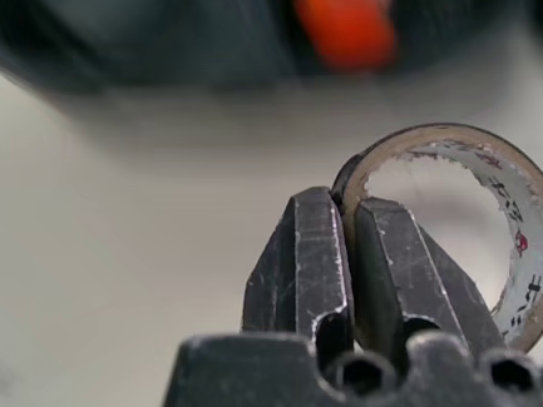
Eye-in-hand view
Prompt: what's the real distance point (309, 294) to the tape roll seen at (464, 226)
Response: 6.7 centimeters

Prompt: Less than 4.9 centimeters from the camera: is that where the tape roll seen at (464, 226) is? Yes or no?
Response: No

Prompt: What depth would a depth sensor at the camera report for point (529, 279)?
Response: 10.2 centimeters

Prompt: What's the distance to point (519, 178) from the camera position?
Response: 9.7 centimeters

Prompt: What depth does the camera see point (309, 294) at?
Response: 6.3 centimeters

Prompt: Estimate the camera's range to point (409, 154).
Response: 10.6 centimeters

Prompt: depth of point (424, 150)
Response: 9.7 centimeters

